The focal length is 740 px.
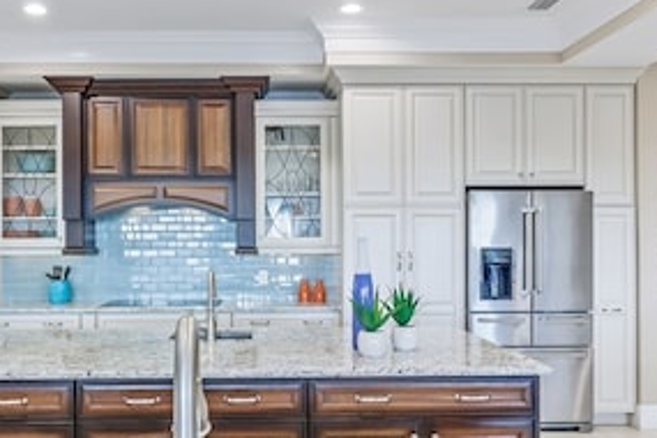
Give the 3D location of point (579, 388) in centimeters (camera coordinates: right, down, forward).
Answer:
(171, 117, 526)

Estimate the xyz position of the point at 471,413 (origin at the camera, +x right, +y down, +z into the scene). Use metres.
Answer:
(0.52, 0.73, 2.79)

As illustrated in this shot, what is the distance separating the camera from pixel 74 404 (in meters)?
2.61

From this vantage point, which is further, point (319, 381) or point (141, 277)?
point (141, 277)

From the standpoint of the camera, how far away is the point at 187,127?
5.45 m

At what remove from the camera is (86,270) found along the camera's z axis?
5784 mm

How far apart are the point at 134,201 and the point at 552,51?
10.2 ft

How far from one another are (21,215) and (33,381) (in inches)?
126

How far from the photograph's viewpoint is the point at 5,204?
5439 millimetres

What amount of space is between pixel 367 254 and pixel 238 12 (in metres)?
1.84

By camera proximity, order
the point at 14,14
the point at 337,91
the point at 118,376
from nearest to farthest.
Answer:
the point at 118,376 < the point at 14,14 < the point at 337,91

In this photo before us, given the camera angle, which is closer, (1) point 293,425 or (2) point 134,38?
(1) point 293,425

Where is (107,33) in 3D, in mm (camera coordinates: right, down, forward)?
(-1564, -1300, 5142)

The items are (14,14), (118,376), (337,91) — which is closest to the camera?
(118,376)

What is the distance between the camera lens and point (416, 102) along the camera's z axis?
5.30m

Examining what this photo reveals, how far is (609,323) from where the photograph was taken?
539cm

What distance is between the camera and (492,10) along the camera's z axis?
16.0ft

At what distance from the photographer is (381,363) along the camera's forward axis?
278 cm

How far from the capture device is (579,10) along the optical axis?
478cm

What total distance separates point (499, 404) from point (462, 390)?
0.15 m

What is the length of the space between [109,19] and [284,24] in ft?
3.82

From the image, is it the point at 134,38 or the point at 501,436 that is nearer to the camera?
the point at 501,436

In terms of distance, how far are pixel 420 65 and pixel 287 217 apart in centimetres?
149
